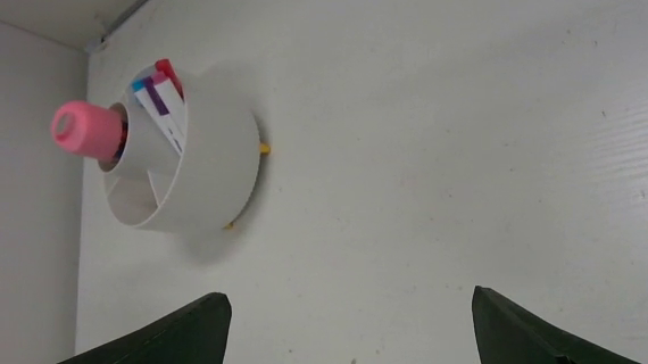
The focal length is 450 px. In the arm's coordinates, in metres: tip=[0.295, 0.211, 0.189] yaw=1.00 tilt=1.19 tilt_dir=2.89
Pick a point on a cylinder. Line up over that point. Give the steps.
Cylinder: at (85, 129)
Where the gripper would land: (523, 313)
Gap right in the image ≈ -0.272 m
Gap up in the image ≈ 0.146 m
Image right, in the arm's axes = (cos(yaw), sin(yaw)) = (cos(1.00), sin(1.00)) = (0.540, 0.841)
Image up, in the arm's axes = (-sin(yaw), cos(yaw)) = (-0.841, 0.540)
Move = gap right · image right + gap up · image up = -0.272 · (0.540, 0.841) + 0.146 · (-0.841, 0.540) = (-0.270, -0.150) m
Target = tip + move = (0.295, 0.211) + (-0.270, -0.150) = (0.025, 0.061) m
Length of the move = √((-0.270)² + (-0.150)²) = 0.309 m
Lined up already (within 0.02 m)? 0.309 ≥ 0.02, so no
